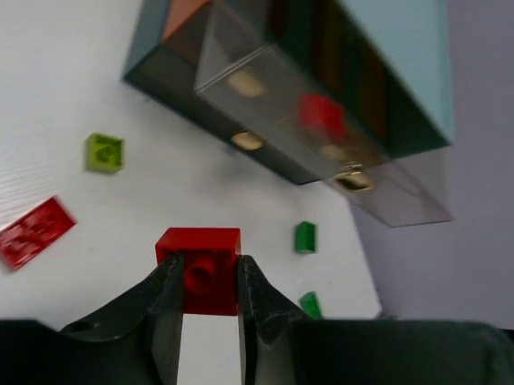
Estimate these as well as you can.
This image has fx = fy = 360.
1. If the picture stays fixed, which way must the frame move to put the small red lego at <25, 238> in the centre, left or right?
left
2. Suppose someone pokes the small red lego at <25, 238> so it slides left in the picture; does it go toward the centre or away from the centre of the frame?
away from the centre
